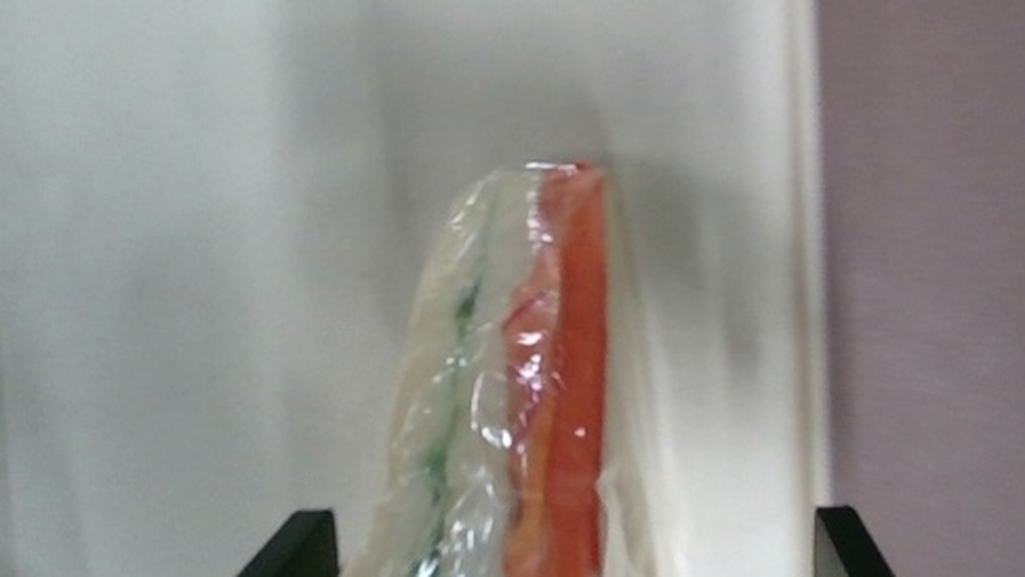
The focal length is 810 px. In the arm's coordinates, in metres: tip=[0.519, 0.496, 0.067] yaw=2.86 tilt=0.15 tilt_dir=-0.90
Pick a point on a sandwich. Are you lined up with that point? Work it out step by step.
Sandwich: at (531, 445)
Where the gripper would land: (583, 515)
Gap right in the picture ≈ -0.006 m
Gap up in the picture ≈ 0.017 m
Picture right, in the arm's axes = (cos(yaw), sin(yaw)) = (cos(2.86), sin(2.86)) = (-0.961, 0.278)
Picture up, in the arm's axes = (-sin(yaw), cos(yaw)) = (-0.278, -0.961)
Move = gap right · picture right + gap up · picture up = -0.006 · (-0.961, 0.278) + 0.017 · (-0.278, -0.961) = (0.001, -0.018) m
New position = tip + move = (0.519, 0.496) + (0.001, -0.018) = (0.520, 0.478) m
Distance to move = √(0.001² + (-0.018)²) = 0.018 m
Lined up (within 0.02 m)? 0.018 < 0.02, so yes
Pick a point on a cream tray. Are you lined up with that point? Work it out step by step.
Cream tray: at (161, 47)
Where the gripper would land: (583, 515)
Gap right in the picture ≈ -0.137 m
Gap up in the picture ≈ 0.108 m
Picture right, in the arm's axes = (cos(yaw), sin(yaw)) = (cos(2.86), sin(2.86)) = (-0.961, 0.278)
Picture up, in the arm's axes = (-sin(yaw), cos(yaw)) = (-0.278, -0.961)
Move = gap right · picture right + gap up · picture up = -0.137 · (-0.961, 0.278) + 0.108 · (-0.278, -0.961) = (0.102, -0.142) m
New position = tip + move = (0.519, 0.496) + (0.102, -0.142) = (0.621, 0.354) m
Distance to move = √(0.102² + (-0.142)²) = 0.175 m
Lined up (within 0.02 m)? 0.175 ≥ 0.02, so no
